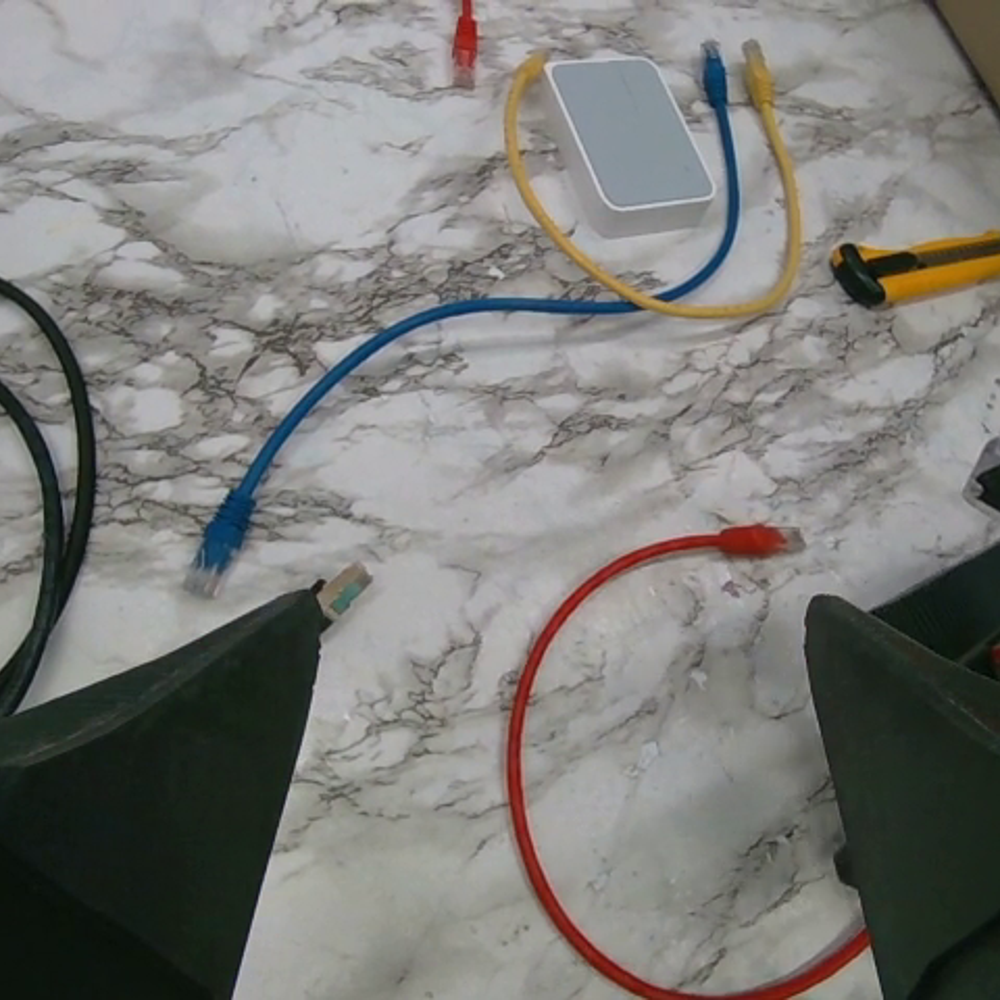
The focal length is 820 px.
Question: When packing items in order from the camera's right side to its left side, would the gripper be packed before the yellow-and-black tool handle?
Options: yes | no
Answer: no

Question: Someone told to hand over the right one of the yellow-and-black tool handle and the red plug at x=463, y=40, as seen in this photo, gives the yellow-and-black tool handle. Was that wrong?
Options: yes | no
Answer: no

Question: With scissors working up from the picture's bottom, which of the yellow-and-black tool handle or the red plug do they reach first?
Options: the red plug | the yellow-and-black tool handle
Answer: the yellow-and-black tool handle

